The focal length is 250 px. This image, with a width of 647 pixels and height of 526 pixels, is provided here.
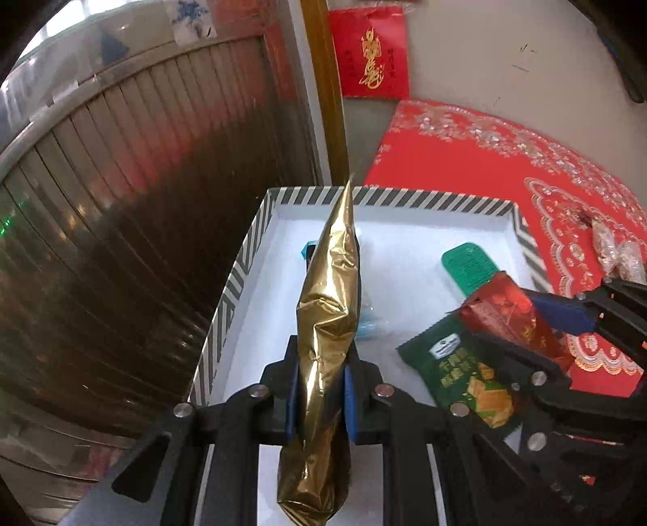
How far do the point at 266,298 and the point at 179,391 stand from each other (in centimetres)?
28.6

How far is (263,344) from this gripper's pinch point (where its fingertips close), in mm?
50

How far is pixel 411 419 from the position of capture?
63mm

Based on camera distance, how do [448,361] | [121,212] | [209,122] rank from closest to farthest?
[448,361], [121,212], [209,122]

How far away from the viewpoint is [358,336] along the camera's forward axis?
5.89 inches

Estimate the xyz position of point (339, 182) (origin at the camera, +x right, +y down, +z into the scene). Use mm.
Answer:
(59, -286, 699)

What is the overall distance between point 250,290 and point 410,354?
120mm

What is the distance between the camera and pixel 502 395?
11.0cm

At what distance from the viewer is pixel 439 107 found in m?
0.405

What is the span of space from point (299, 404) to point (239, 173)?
37.7cm

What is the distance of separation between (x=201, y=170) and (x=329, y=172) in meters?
0.422

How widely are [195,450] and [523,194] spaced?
14.85 inches

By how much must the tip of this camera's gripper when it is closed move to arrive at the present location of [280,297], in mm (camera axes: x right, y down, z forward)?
(-29, -21, 51)

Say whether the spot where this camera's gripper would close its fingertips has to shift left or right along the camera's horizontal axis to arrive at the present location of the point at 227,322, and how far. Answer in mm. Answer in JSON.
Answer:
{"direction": "left", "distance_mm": 60}

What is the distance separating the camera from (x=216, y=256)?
0.363 metres

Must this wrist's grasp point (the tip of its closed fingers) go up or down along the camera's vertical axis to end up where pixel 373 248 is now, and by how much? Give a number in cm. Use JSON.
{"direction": "up", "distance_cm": 5.9}

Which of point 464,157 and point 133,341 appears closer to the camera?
point 133,341

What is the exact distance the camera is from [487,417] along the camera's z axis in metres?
0.106

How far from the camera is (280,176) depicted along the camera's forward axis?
1.602ft

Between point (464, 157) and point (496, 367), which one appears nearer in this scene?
point (496, 367)

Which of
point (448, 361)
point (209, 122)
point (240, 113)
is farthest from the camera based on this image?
point (240, 113)

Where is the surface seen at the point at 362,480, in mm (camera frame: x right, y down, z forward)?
(24, 113, 105)

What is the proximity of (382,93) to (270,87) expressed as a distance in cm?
28.4

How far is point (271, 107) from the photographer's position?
1.259ft

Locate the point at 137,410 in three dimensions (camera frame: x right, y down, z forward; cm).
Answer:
(-25.4, 18.3, 24.1)

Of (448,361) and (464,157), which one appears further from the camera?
(464,157)

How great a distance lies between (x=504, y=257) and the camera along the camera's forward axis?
0.172 metres
